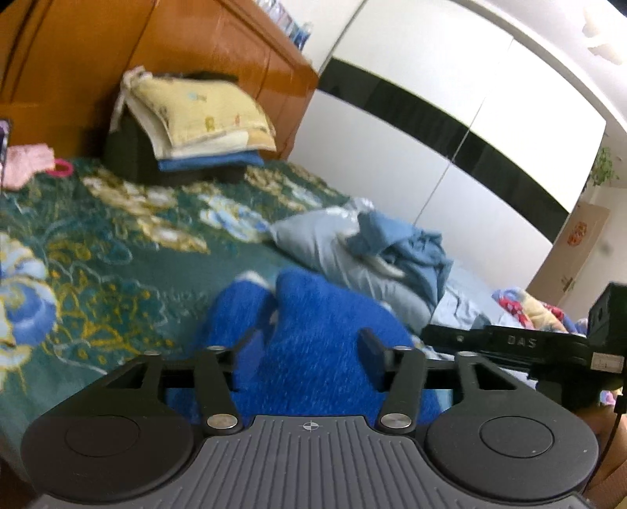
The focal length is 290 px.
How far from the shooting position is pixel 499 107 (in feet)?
4.83

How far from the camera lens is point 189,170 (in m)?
0.60

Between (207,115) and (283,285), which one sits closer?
(283,285)

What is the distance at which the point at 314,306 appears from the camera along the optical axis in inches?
9.90

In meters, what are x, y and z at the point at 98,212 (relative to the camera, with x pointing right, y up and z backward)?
(-0.328, 0.086, -0.363)

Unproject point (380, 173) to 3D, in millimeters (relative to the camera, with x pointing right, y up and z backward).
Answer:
(458, 620, -1817)

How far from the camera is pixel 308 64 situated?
1311 millimetres

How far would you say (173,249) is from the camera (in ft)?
1.34

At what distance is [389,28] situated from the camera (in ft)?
4.94

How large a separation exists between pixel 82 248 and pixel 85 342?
153 mm

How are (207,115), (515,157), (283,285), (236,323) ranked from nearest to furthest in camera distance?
(236,323)
(283,285)
(207,115)
(515,157)

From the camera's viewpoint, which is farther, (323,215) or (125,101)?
(323,215)

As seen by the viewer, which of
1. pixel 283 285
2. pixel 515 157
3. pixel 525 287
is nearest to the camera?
pixel 283 285

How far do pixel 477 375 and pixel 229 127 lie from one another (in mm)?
678

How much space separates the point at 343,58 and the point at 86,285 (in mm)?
2100

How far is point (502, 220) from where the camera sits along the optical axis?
1.69 m

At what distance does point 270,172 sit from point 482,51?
70.24 inches

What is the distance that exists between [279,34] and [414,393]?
4.328 ft

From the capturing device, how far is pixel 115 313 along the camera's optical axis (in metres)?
0.24

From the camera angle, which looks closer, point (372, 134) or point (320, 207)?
point (320, 207)

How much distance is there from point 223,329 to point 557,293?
3591 mm

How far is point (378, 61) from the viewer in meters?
1.61

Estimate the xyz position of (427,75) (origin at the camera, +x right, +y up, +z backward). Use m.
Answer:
(0.789, 1.299, -1.551)
